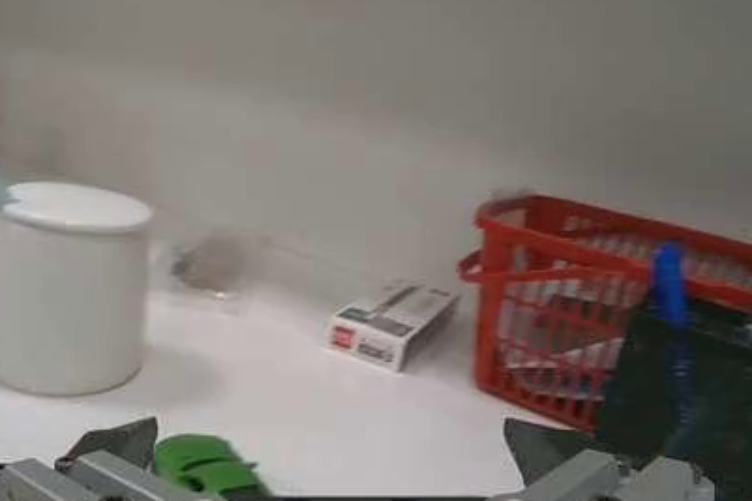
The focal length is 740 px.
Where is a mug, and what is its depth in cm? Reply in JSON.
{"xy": [59, 288], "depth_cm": 36.9}
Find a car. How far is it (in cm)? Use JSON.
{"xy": [203, 466], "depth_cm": 31.3}
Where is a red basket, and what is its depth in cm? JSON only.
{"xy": [587, 336], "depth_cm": 43.4}
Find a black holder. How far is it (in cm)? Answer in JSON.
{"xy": [698, 400], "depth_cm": 32.2}
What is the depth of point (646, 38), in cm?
54.6
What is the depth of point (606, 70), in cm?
56.4
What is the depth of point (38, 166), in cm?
90.2
